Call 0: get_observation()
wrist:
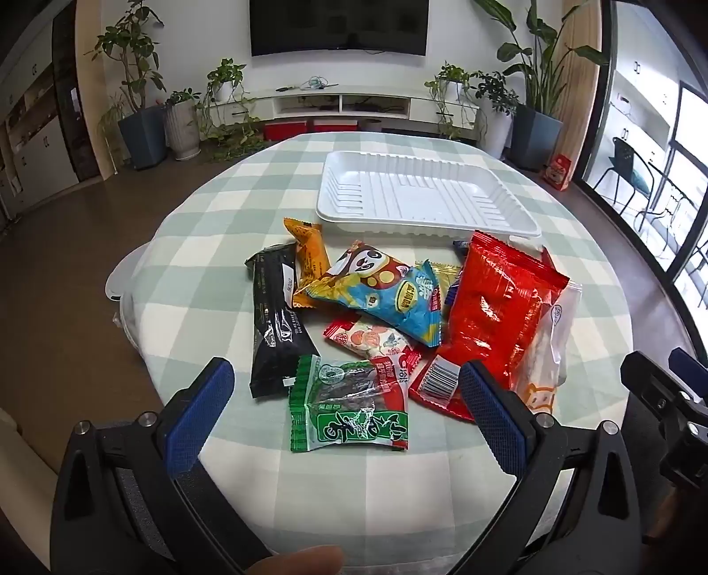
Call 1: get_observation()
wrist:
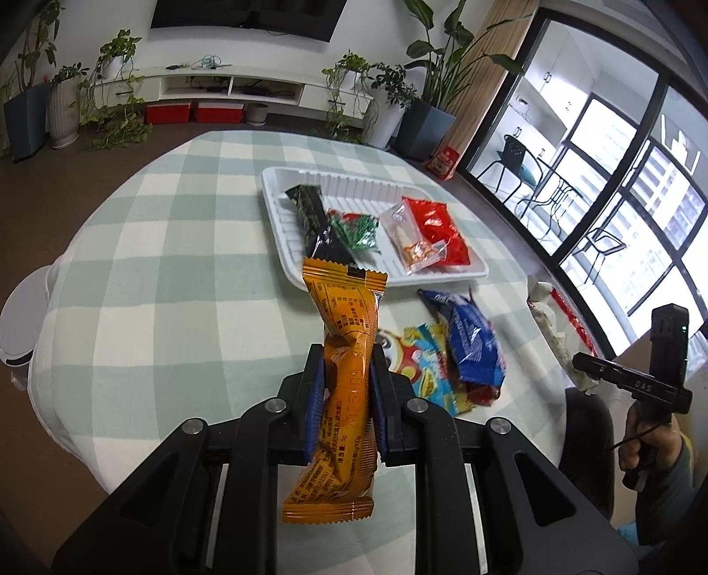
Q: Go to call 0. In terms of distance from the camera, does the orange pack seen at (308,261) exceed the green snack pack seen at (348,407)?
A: Yes
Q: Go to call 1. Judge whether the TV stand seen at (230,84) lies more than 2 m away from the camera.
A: No
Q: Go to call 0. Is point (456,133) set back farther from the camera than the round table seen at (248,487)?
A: Yes
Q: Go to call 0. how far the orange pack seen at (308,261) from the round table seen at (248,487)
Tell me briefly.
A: Estimated: 0.179 m.
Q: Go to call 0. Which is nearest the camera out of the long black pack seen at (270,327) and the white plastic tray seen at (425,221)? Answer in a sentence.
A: The long black pack is nearer.
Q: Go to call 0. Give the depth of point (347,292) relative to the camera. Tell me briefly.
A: About 0.198 m.
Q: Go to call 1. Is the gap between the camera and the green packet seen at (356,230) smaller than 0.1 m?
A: No
